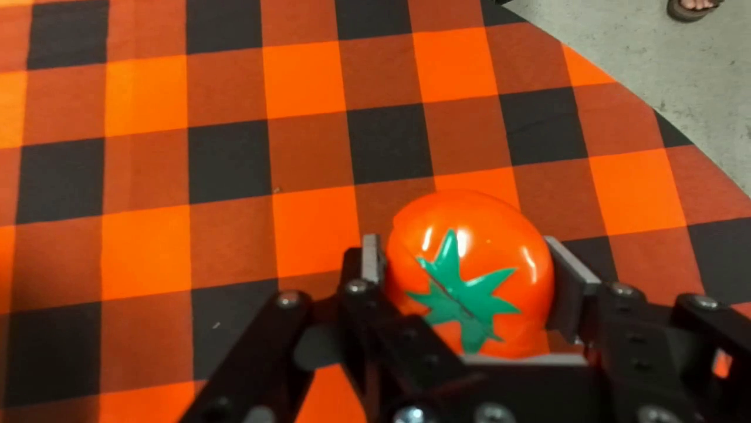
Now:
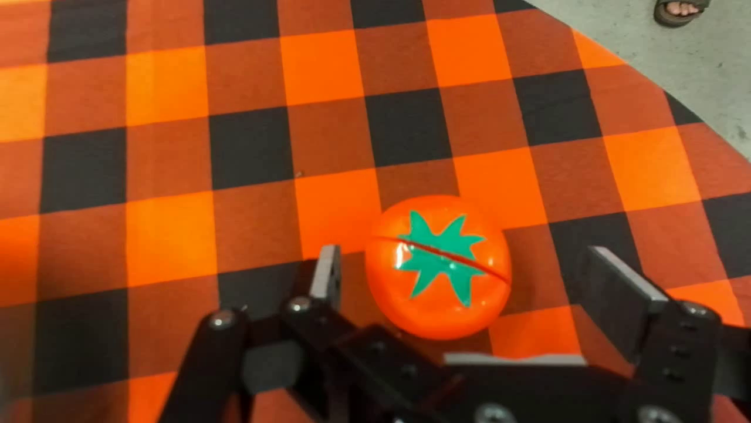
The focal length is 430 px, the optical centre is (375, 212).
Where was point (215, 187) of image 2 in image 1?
[191, 201]
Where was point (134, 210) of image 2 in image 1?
[110, 223]
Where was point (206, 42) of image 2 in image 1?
[188, 51]
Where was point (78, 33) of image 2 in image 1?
[58, 40]
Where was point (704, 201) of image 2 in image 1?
[689, 226]
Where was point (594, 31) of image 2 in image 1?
[604, 25]
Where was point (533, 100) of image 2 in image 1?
[518, 118]
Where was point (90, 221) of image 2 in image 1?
[66, 233]
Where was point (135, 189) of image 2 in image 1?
[111, 201]
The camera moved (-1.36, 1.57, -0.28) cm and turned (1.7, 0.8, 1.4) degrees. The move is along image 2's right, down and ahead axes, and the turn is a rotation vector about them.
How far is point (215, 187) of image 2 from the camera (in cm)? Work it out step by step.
In image 1: (191, 201)
Lens distortion: small
Without the rotation = (191, 201) rotated by (-1.7, -0.8, -1.4) degrees = (184, 218)
Disparity in x = 184 − 215 = -31 px
Pixels from centre = 184 − 375 = -191 px
Depth = (focal length × move right − pixels from centre × move ahead) ÷ disparity = (430 × (-1.36) − (-191) × (-0.28)) ÷ (-31) = (-584.8 − 53.48) ÷ (-31) = -638.28 ÷ (-31) = 20.6 cm
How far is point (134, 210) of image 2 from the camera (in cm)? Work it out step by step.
In image 1: (110, 223)
Lens distortion: small
Without the rotation = (110, 223) rotated by (-1.7, -0.8, -1.4) degrees = (102, 243)
Disparity in y = 243 − 210 = 33 px
Pixels from centre = 243 − 212 = 31 px
Depth = (focal length × move down − pixels from centre × move ahead) ÷ disparity = (430 × 1.57 − 31 × (-0.28)) ÷ 33 = (675.1 − (-8.68)) ÷ 33 = 683.78 ÷ 33 = 20.7 cm
